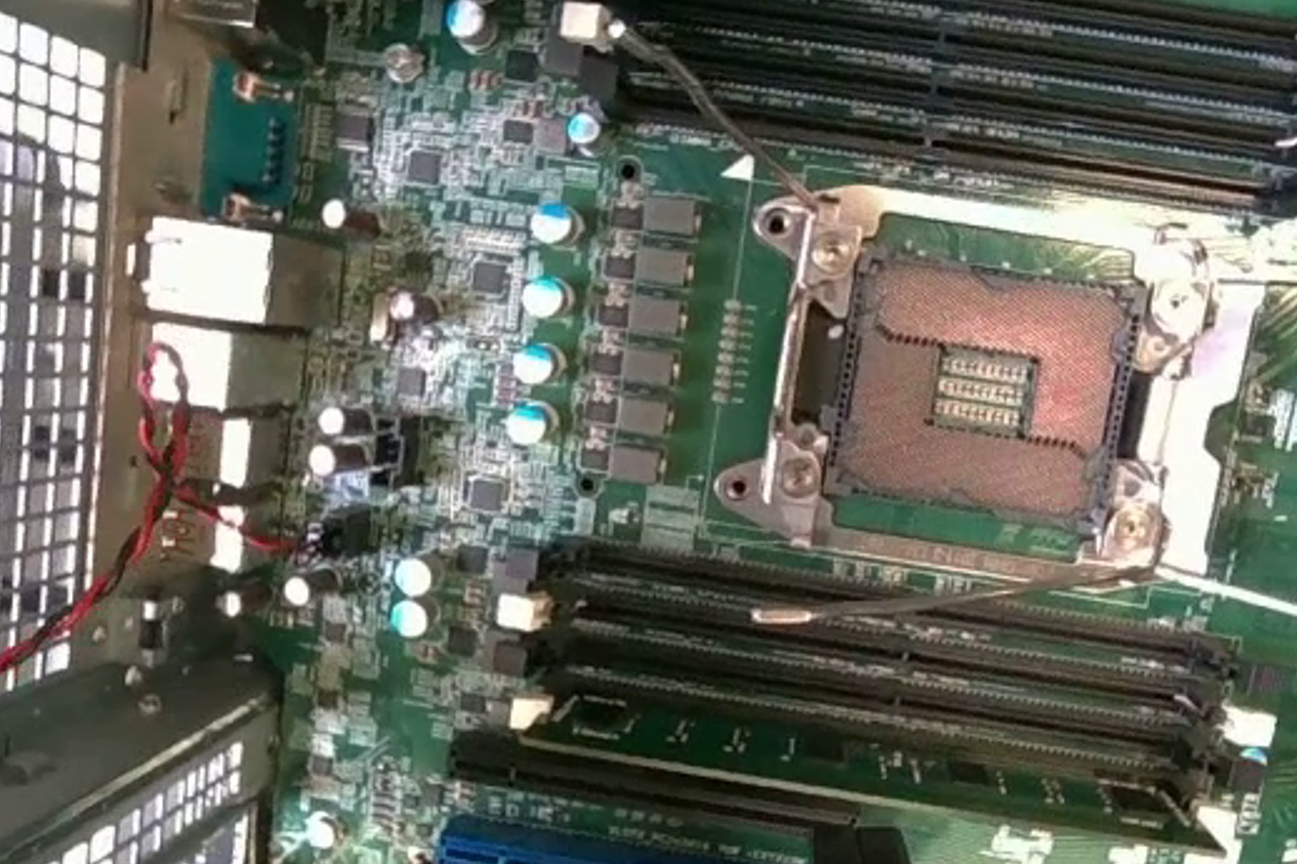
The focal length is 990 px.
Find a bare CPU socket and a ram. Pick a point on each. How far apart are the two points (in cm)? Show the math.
Bare CPU socket: at (975, 379), depth ≈ 20.8 cm
Ram: at (925, 757), depth ≈ 20.9 cm
Offset in the image plane ≈ 8.1 cm
Depth offset = 20.9 - 20.8 = 0.1 cm
Total distance = √(offset in the image plane² + depth offset²) = √(8.1² + 0.1²) = 8.1 cm
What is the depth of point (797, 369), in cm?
20.7
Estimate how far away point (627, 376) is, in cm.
20.7
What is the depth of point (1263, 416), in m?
0.206
